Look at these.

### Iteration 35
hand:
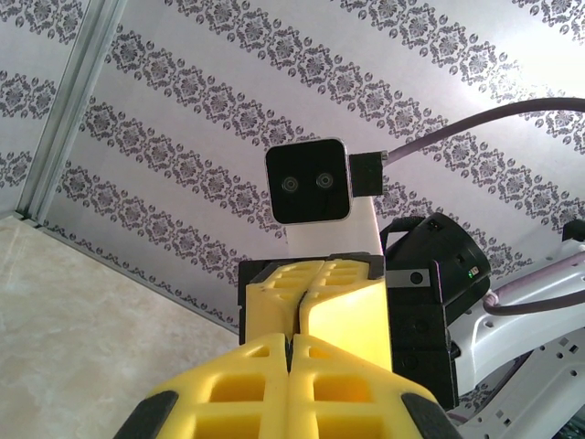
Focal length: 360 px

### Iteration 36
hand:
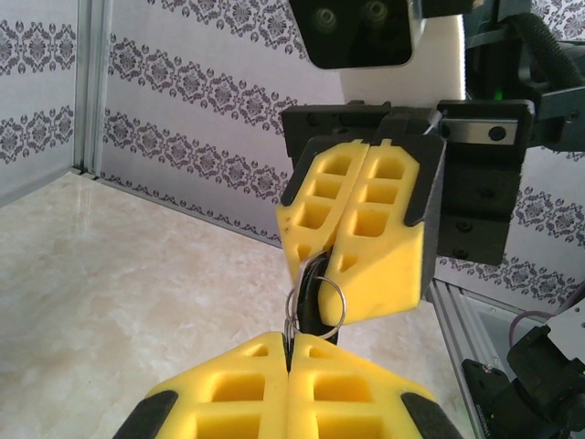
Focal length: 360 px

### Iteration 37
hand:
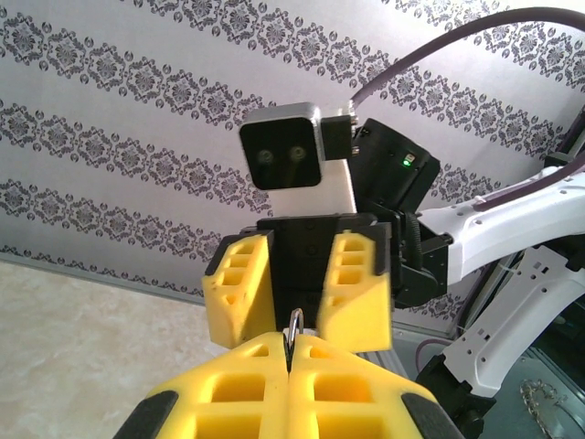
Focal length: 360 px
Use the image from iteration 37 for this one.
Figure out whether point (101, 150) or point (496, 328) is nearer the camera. Point (496, 328).
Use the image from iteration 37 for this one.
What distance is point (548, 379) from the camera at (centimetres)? 81cm.
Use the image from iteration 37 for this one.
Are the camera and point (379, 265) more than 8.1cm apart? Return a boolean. True
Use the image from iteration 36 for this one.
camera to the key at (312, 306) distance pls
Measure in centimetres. 11cm.
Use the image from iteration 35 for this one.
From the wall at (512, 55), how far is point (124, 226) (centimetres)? 76cm.
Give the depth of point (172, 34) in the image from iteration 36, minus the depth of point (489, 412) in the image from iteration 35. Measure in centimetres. 19cm.
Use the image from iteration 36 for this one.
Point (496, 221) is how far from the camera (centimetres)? 15cm.
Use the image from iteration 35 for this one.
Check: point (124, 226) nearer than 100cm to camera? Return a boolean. True
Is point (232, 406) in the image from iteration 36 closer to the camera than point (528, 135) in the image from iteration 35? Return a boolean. True
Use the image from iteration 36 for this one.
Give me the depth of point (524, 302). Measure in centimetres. 73cm.
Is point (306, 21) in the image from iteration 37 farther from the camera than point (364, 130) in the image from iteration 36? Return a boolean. True
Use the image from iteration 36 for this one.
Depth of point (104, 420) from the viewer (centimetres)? 32cm.
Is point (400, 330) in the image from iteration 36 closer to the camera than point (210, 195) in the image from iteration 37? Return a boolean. True
